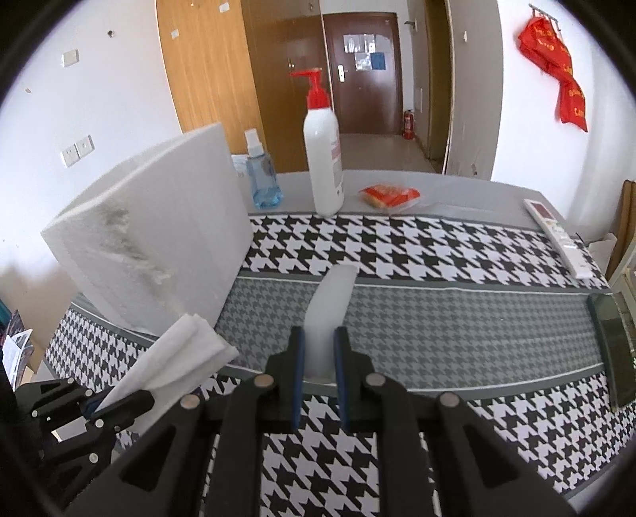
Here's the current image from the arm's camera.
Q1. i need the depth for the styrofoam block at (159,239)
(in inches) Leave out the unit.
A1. 5.7

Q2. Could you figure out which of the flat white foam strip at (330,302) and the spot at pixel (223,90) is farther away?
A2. spot at pixel (223,90)

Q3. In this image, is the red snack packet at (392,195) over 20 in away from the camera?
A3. No

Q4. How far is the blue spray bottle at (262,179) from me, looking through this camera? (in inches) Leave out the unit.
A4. 13.5

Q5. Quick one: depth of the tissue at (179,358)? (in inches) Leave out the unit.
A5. 5.5

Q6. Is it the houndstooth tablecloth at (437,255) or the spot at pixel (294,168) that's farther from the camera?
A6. spot at pixel (294,168)

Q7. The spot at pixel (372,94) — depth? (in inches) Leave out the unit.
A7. 108.8

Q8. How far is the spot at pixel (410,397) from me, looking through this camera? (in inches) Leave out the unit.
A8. 2.7

